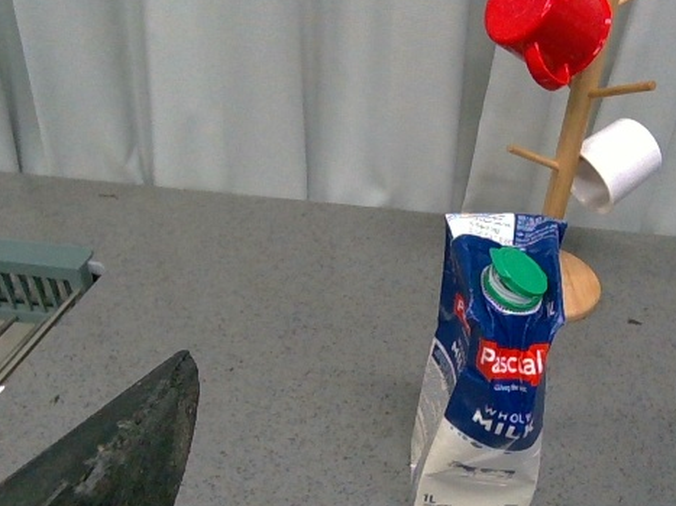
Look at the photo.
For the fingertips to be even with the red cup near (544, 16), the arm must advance 35.8cm.
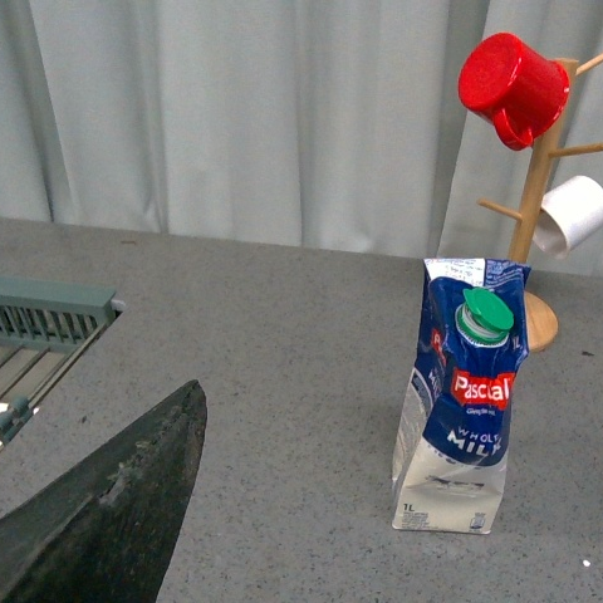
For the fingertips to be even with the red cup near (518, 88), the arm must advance 36.0cm.
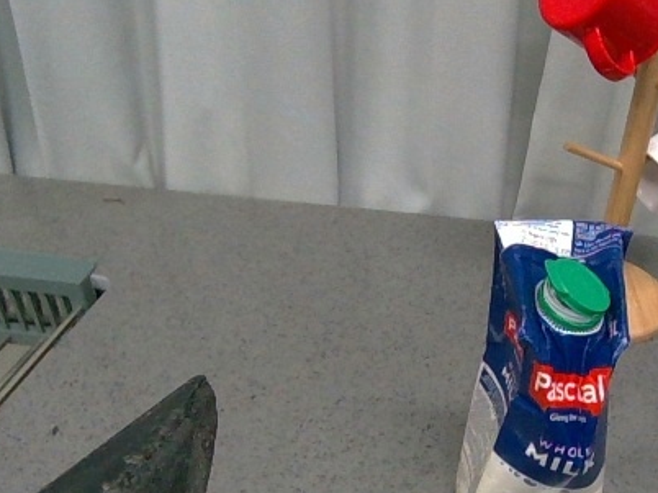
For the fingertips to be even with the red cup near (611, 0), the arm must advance 36.0cm.
